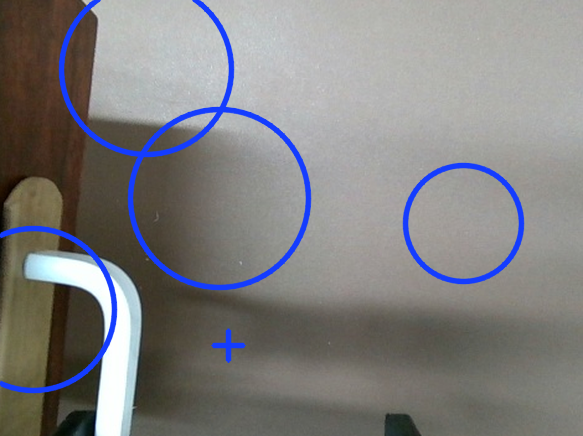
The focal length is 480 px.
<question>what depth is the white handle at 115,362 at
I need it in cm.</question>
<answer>13.2</answer>
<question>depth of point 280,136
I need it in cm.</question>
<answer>27.5</answer>
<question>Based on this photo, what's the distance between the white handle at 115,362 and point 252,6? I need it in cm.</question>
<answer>21.4</answer>
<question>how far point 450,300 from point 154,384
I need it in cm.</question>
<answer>18.1</answer>
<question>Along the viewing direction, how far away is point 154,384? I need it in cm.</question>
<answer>28.1</answer>
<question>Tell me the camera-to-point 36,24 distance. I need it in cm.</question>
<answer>14.6</answer>
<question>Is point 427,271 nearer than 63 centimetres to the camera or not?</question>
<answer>yes</answer>
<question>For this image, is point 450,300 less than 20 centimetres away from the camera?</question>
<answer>no</answer>
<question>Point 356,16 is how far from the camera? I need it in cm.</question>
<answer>27.1</answer>
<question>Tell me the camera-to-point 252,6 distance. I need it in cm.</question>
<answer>27.3</answer>
